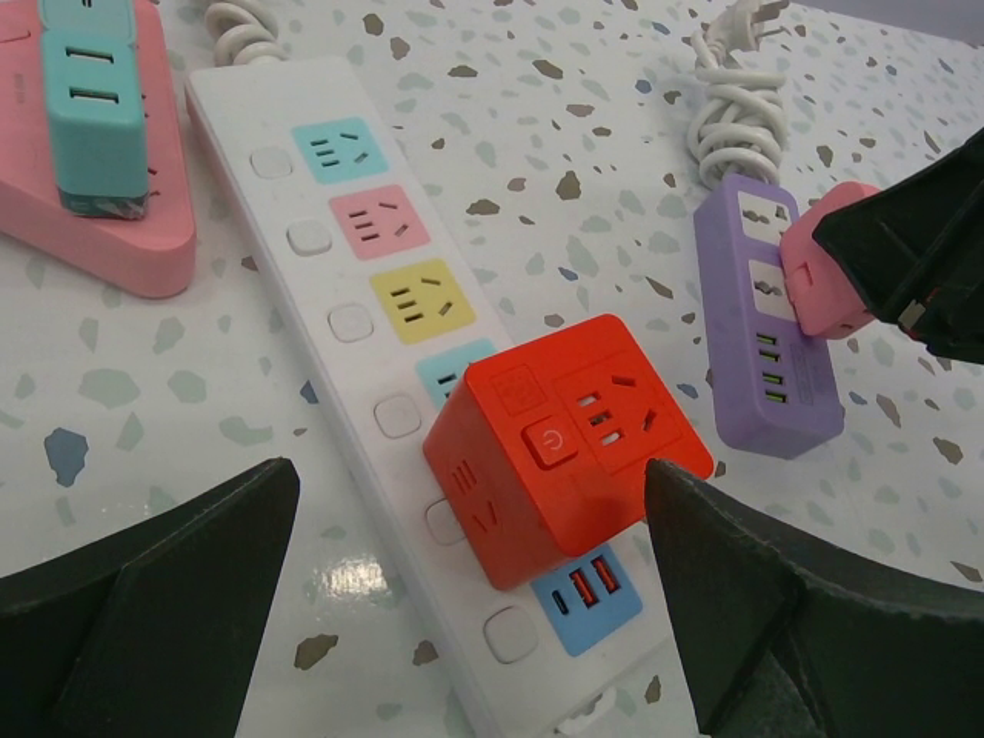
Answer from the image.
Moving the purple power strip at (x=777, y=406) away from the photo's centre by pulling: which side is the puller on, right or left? Right.
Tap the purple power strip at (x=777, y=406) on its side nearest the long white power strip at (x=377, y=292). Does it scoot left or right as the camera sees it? Right.
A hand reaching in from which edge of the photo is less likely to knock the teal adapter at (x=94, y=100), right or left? Right.
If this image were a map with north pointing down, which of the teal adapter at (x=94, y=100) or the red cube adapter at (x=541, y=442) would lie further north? The red cube adapter.
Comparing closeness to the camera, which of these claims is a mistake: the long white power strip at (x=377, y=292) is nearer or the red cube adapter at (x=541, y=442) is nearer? The long white power strip is nearer.
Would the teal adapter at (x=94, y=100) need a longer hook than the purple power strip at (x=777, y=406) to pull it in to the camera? No.
